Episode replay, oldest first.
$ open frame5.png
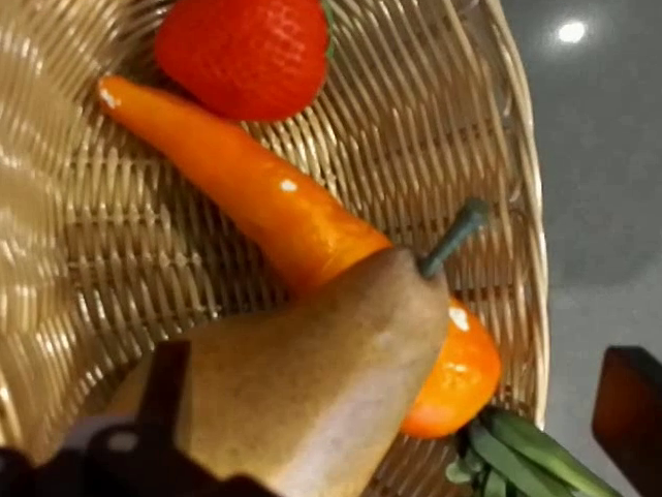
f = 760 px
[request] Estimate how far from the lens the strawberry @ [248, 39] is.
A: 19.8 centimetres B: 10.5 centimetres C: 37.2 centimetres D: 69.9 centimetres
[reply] A
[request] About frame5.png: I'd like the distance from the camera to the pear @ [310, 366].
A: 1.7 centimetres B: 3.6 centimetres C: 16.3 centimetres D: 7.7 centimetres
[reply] C
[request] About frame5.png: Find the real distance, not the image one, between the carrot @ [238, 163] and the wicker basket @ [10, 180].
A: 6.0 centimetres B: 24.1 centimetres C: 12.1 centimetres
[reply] A
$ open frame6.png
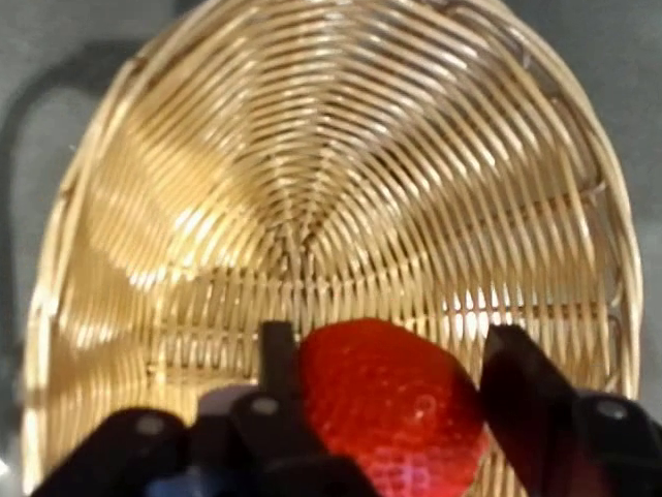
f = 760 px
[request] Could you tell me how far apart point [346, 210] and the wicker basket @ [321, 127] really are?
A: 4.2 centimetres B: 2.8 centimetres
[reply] B
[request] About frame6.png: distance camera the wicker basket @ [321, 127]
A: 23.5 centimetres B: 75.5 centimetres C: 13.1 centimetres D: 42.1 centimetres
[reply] A
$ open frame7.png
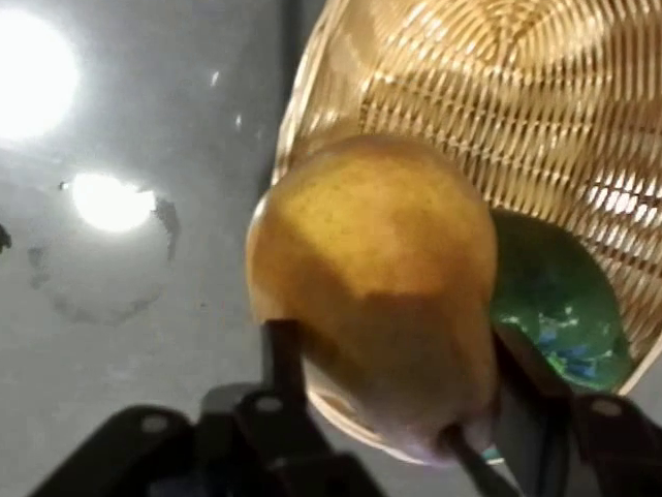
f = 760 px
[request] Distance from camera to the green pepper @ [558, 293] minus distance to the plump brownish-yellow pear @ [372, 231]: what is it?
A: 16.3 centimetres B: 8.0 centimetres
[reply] B
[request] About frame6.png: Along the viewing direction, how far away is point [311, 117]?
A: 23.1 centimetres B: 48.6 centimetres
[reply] A
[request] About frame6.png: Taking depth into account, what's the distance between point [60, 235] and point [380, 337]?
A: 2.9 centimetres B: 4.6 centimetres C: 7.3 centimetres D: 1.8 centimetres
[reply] C
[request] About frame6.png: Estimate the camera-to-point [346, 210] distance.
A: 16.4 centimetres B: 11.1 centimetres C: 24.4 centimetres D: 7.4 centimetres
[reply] C
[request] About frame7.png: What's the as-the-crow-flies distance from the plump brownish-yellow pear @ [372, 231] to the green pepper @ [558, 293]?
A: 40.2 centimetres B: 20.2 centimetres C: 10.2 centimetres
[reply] C
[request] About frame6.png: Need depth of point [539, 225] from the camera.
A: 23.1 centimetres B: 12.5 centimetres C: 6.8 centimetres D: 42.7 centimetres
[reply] A
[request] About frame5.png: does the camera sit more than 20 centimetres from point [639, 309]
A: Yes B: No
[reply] A
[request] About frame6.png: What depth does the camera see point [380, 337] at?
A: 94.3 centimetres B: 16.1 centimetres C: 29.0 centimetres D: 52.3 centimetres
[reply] B
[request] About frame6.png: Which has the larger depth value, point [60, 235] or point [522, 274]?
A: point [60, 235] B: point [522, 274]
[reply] B
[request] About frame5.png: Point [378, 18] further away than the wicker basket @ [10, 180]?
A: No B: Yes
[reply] B
